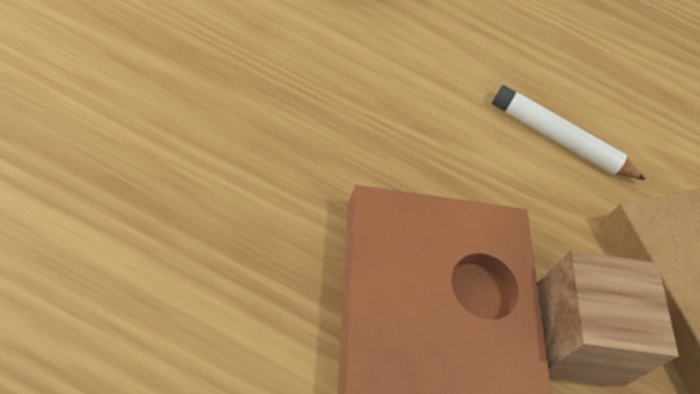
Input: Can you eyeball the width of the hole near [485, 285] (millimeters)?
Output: ~35 mm
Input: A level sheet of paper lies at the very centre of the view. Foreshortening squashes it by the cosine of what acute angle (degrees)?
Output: ~33°
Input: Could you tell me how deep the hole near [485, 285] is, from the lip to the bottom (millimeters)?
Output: ~12 mm
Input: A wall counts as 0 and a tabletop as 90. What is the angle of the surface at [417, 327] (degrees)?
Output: ~90°
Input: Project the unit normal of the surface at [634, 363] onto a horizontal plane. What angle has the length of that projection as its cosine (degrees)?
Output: ~0°
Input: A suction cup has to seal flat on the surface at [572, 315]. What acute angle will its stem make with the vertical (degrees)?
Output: ~90°
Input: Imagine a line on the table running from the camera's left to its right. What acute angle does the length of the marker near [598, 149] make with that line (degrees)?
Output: ~30°
